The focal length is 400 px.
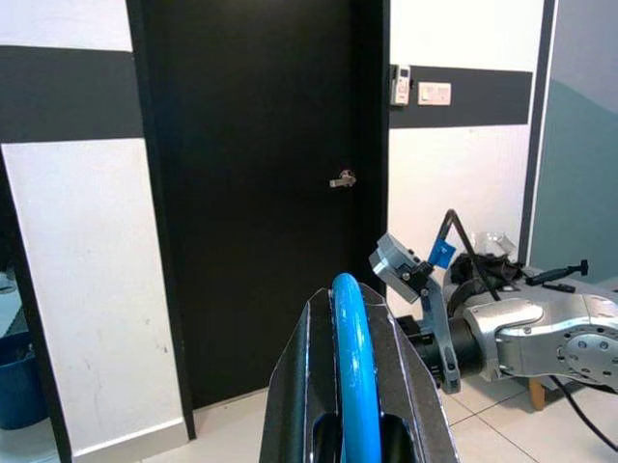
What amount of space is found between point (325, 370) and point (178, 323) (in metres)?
1.20

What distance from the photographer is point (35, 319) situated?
3.313 feet

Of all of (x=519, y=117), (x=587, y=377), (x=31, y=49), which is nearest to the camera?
(x=587, y=377)

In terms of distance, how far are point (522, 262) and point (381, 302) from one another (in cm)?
190.6

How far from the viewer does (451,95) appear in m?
1.37

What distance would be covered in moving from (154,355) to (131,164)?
0.56 meters

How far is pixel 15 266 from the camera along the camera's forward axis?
980mm

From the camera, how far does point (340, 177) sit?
1.38 m

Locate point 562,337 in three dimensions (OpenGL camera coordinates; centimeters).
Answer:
(21.0, -9.0, -31.7)

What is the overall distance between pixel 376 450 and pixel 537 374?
1.080ft

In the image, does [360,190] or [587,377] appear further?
[360,190]

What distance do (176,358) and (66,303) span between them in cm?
34.2

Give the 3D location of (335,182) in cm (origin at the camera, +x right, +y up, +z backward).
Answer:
(9.6, 15.9, -137.1)

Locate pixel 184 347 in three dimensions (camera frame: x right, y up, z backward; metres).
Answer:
(-0.396, -0.386, -1.254)

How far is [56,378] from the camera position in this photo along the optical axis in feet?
3.42

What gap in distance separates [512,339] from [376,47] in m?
1.11

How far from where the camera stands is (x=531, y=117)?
1568mm

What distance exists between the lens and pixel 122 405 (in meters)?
1.12

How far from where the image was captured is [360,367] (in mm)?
71

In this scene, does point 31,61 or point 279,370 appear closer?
point 279,370

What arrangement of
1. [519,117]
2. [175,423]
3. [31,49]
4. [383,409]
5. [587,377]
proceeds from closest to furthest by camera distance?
[383,409]
[587,377]
[31,49]
[175,423]
[519,117]

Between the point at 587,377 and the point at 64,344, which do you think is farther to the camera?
the point at 64,344

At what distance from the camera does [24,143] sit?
3.064 feet
